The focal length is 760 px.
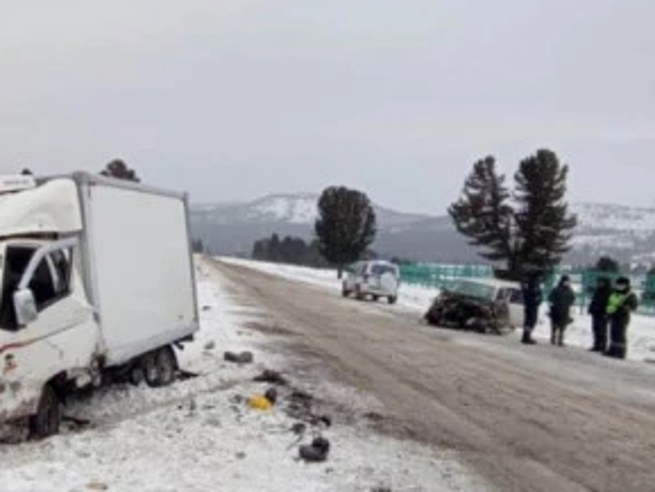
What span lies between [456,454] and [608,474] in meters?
1.30

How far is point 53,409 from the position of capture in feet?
21.6

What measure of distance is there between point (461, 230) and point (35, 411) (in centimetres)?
5368

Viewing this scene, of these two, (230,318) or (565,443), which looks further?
(230,318)

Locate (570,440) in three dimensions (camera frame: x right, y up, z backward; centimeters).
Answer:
(251, -206, -842)

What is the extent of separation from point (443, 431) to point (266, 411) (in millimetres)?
1925

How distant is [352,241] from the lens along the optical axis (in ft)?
252

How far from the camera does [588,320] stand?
2841 cm

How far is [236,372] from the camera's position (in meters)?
10.9

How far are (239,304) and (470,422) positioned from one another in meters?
16.6

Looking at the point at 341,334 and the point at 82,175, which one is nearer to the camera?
the point at 82,175

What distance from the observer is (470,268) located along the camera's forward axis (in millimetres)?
46482

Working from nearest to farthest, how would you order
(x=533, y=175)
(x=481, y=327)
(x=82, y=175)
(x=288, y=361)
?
(x=82, y=175) < (x=288, y=361) < (x=481, y=327) < (x=533, y=175)

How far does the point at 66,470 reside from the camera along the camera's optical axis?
552cm

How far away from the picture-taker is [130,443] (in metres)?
6.66

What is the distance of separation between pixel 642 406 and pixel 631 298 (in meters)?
8.62

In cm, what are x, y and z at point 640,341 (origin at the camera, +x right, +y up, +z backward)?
(836, -259, -2195)

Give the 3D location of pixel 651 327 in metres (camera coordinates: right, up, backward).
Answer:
(10.26, -2.63, -26.04)

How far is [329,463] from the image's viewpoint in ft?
21.7

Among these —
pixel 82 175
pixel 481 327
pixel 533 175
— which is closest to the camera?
pixel 82 175

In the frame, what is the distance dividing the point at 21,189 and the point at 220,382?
12.5ft

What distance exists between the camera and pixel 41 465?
5.52 metres

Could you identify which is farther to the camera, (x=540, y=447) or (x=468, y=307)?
(x=468, y=307)
